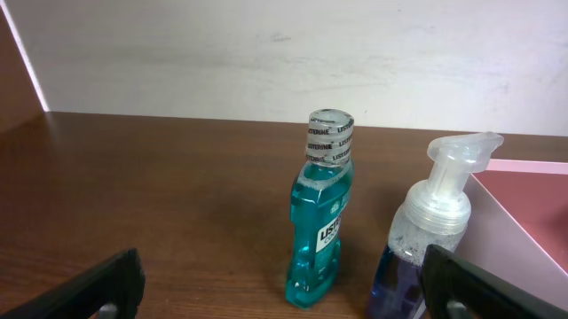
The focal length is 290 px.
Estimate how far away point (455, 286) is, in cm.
7.7
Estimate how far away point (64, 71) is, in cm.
59.9
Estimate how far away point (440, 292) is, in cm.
8.4
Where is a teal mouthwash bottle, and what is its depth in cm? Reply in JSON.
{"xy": [322, 182], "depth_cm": 20.0}
